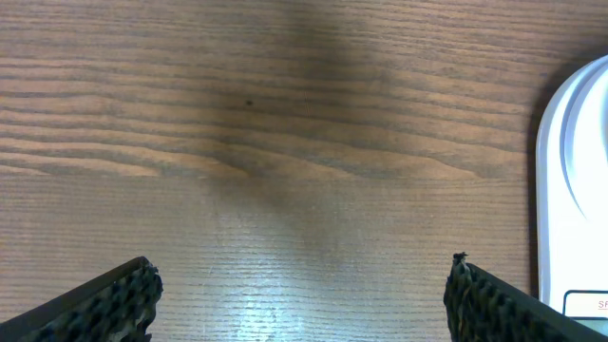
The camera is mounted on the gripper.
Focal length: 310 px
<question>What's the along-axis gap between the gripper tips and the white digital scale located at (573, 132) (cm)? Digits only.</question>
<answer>11.4</answer>
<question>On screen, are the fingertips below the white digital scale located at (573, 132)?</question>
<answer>yes</answer>
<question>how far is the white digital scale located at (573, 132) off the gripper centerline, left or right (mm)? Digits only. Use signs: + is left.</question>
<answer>-170</answer>
